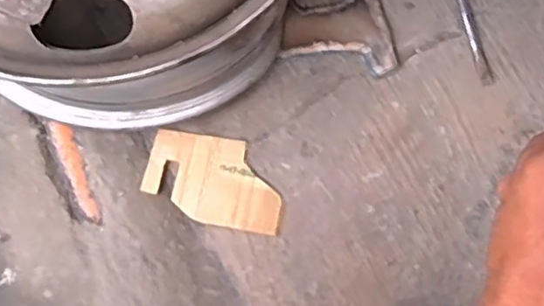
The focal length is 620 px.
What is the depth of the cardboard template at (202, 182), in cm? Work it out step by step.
Edges: (142, 177), (282, 202)
Actual size ≈ 14.8 cm
Apparent size = √((282 - 142)² + (202 - 177)²) = 142 px
Depth = focal length × actual size / apparent size = 620 × 14.8 / 142 = 64.6 cm
